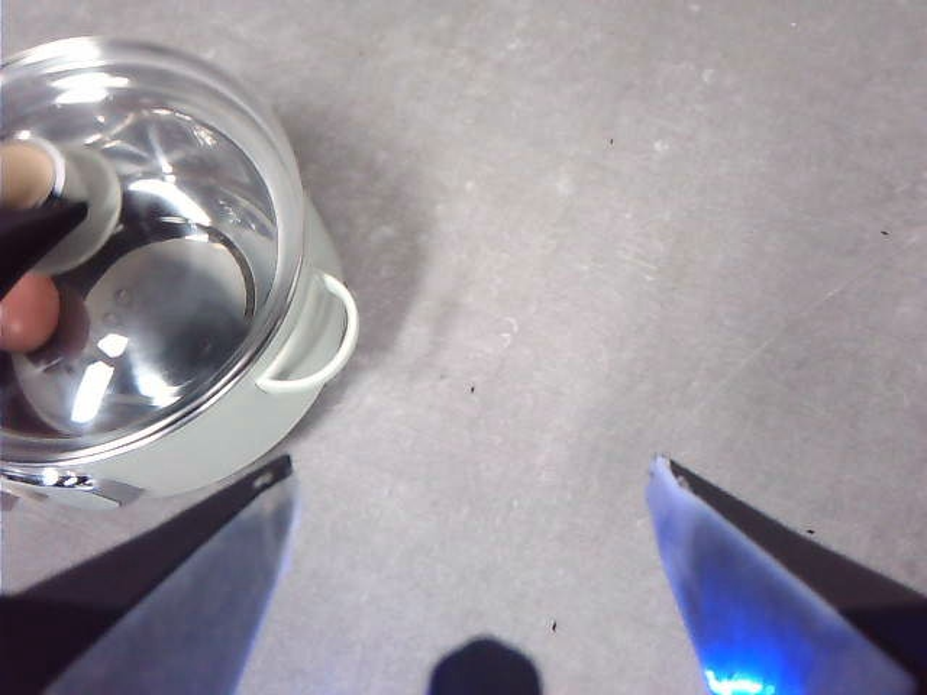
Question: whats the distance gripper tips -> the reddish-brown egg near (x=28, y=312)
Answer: around 380 mm

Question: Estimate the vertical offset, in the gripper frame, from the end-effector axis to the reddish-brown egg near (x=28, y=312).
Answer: 52 mm down

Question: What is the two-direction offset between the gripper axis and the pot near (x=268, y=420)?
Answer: 122 mm left; 110 mm down

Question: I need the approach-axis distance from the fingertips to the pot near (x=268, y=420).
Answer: around 232 mm

